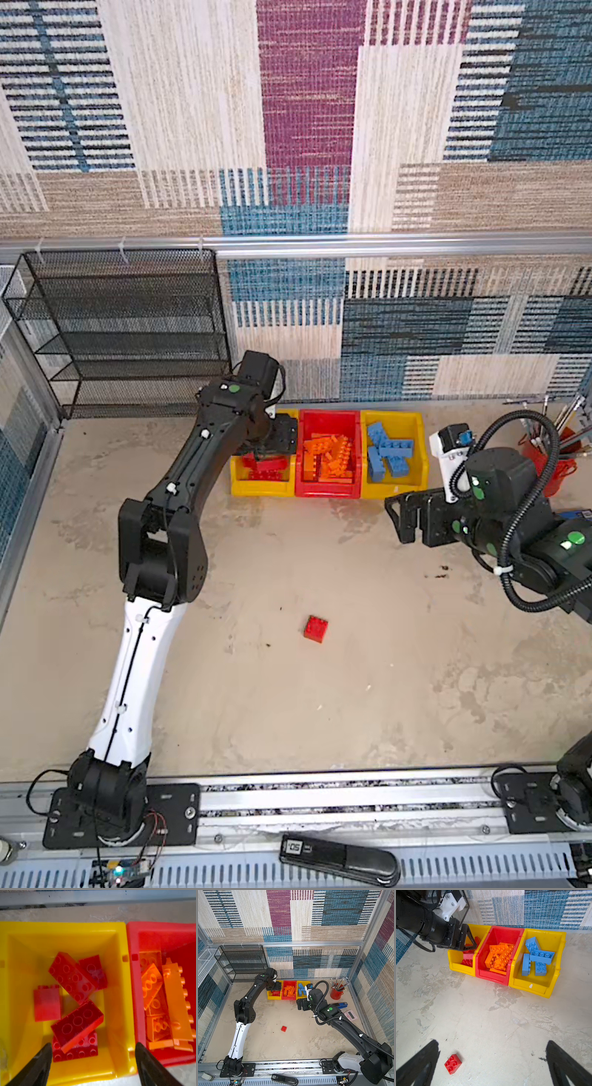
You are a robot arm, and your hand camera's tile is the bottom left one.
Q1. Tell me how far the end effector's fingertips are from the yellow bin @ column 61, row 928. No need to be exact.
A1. 10 centimetres

